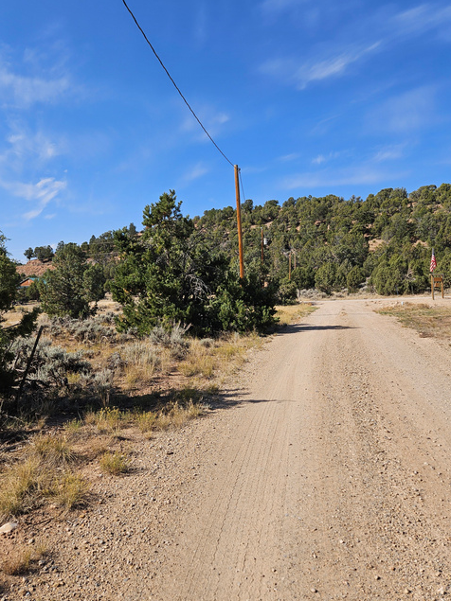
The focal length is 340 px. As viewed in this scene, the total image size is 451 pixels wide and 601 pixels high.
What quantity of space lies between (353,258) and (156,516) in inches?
2611

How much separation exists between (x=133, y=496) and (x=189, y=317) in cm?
977

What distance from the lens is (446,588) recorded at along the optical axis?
2.53 meters

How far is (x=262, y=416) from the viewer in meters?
5.94

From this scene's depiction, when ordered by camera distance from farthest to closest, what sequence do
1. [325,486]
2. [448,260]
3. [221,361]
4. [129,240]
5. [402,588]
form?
[448,260], [129,240], [221,361], [325,486], [402,588]

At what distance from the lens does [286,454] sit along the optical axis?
459 centimetres

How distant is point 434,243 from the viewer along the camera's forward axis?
181 ft

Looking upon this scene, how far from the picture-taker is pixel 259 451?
4.70 metres

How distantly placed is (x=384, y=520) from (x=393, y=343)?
380 inches

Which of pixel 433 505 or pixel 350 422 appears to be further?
pixel 350 422

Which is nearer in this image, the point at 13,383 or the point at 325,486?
the point at 325,486

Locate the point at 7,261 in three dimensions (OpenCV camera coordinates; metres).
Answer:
(-3.50, -0.62, 5.33)

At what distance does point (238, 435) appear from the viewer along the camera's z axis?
5247mm

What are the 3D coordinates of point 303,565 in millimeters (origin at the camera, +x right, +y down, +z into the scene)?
(639, 2179, 2787)

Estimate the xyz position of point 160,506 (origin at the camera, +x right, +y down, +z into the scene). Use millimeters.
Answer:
(-698, 2214, 3586)

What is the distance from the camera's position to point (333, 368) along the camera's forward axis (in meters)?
8.91

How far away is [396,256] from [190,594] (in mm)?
50514

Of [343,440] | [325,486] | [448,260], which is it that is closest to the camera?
[325,486]

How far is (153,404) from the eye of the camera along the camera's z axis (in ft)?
21.6

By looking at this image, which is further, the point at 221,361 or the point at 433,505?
the point at 221,361

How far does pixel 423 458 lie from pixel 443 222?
253 feet

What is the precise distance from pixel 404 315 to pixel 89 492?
65.7ft

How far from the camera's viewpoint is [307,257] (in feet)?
225
